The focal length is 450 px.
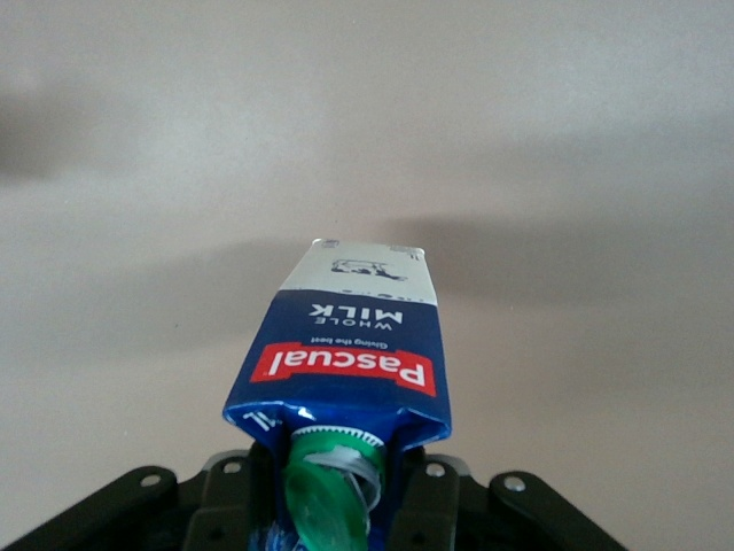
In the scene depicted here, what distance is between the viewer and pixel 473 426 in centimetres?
50.0

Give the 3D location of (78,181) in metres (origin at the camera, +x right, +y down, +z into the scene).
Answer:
(-0.287, -0.097, 0.433)

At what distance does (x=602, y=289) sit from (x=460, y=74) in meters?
0.256

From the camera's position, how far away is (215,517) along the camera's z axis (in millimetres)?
90

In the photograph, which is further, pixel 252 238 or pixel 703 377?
pixel 703 377

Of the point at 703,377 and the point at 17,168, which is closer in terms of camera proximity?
the point at 17,168

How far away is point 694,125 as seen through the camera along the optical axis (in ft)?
1.337

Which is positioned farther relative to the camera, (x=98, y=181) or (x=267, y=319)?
(x=98, y=181)

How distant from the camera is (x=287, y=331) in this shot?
143 mm

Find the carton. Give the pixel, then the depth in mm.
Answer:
(351, 344), 138 mm

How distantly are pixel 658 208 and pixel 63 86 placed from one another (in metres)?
0.577

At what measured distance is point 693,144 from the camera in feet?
1.351

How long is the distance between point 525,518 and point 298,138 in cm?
38.5

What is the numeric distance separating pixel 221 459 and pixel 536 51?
0.418 meters

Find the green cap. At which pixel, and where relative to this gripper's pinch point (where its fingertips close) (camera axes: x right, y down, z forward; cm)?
[327, 495], offset (-0.1, -0.7, -5.0)

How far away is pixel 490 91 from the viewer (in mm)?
403

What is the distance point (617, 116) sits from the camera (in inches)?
16.02

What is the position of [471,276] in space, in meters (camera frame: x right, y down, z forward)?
(0.103, -0.004, 0.451)

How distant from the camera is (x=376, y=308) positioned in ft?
0.524
